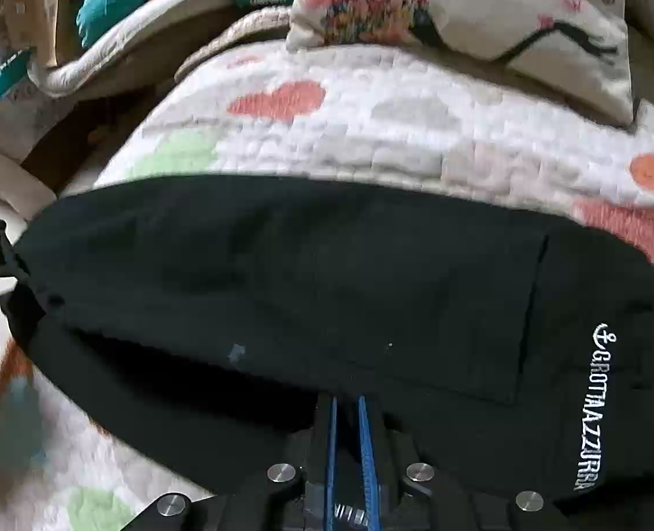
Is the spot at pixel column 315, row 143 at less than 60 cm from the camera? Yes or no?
yes
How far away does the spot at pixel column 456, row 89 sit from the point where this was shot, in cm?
28.1 cm
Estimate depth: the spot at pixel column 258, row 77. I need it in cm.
33.8 cm
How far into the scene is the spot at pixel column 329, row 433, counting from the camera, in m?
0.090 m
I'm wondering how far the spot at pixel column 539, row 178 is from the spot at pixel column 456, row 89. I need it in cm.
12.7 cm
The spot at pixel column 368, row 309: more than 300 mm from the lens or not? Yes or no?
no
